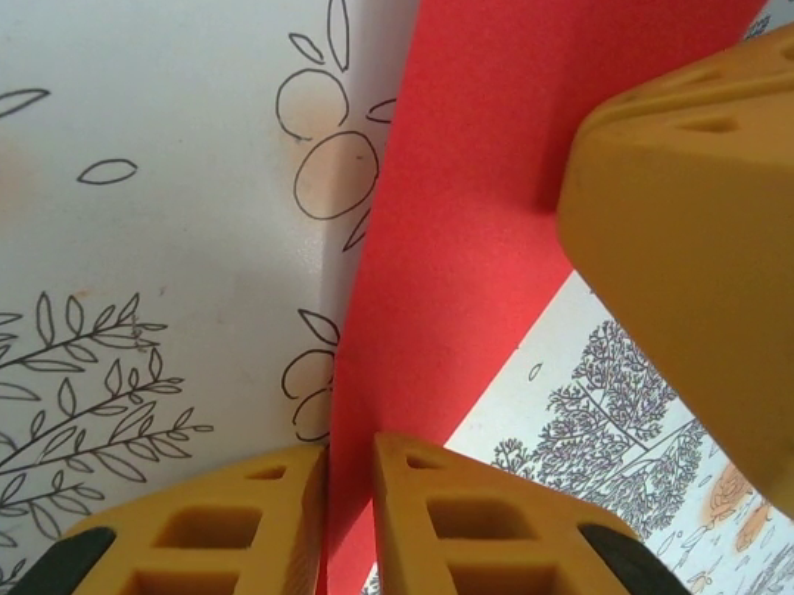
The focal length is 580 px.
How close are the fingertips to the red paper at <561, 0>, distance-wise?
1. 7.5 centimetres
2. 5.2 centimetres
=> 1
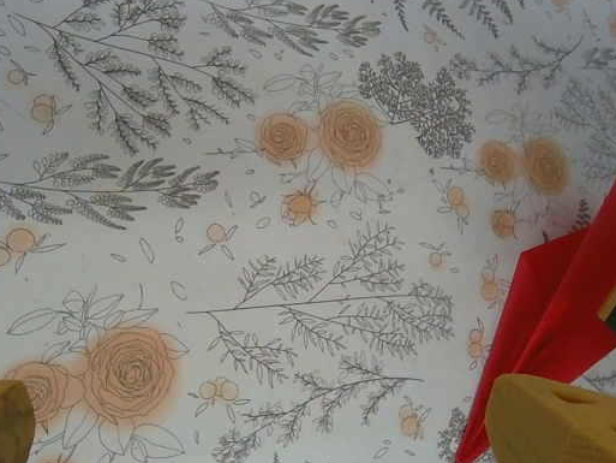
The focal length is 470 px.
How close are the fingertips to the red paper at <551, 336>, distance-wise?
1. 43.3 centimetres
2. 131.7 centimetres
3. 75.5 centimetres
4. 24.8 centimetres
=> 4
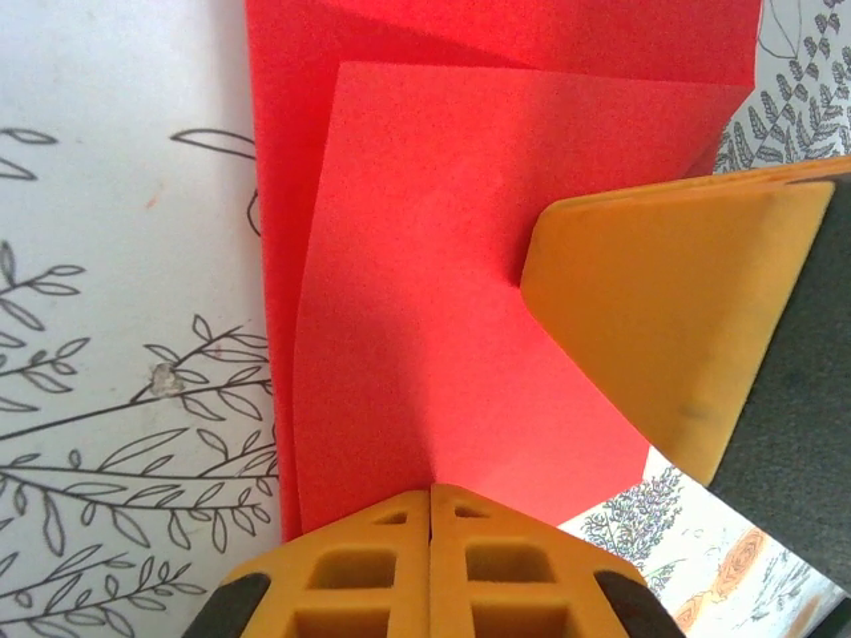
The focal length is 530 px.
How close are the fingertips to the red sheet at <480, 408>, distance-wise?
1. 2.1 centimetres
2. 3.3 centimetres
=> 1
